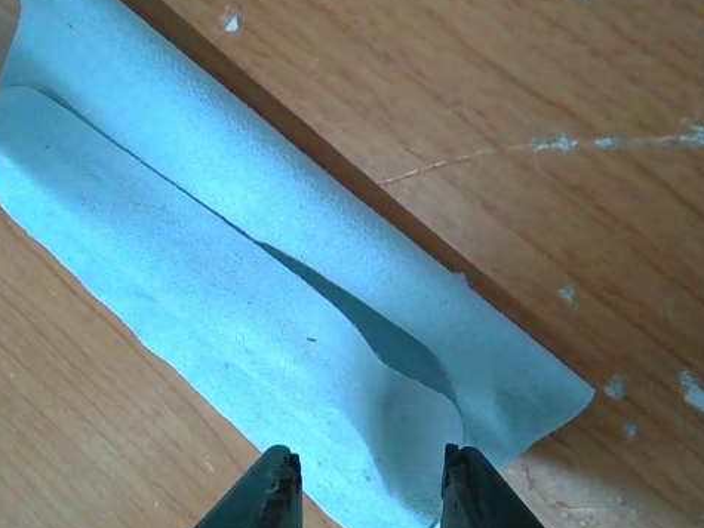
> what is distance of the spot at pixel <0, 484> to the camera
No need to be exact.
17 cm
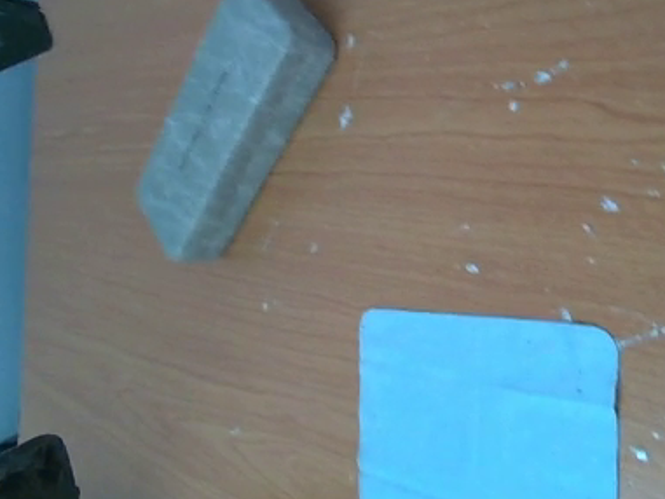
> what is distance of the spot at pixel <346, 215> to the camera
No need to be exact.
35 cm
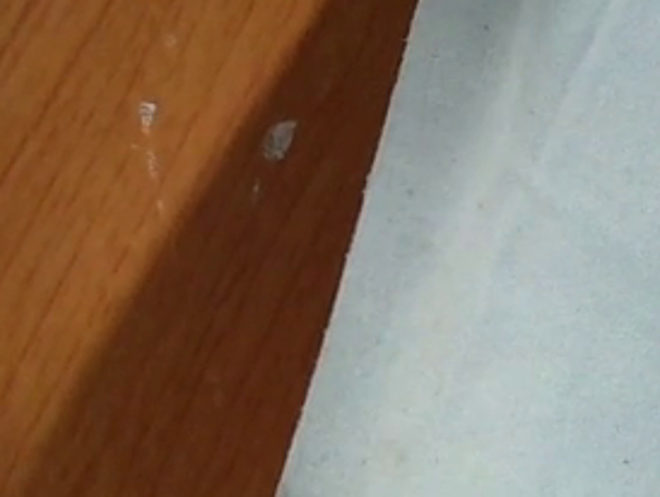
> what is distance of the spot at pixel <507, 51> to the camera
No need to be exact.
13 cm
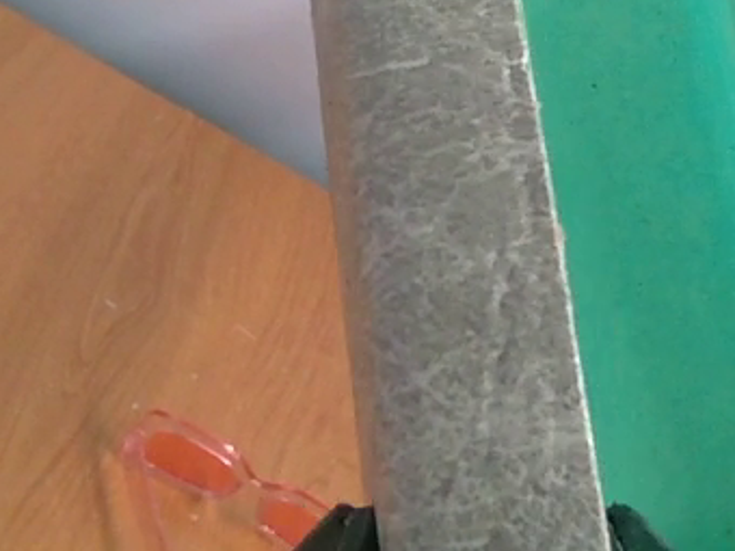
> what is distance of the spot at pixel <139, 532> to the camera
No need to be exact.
46 cm
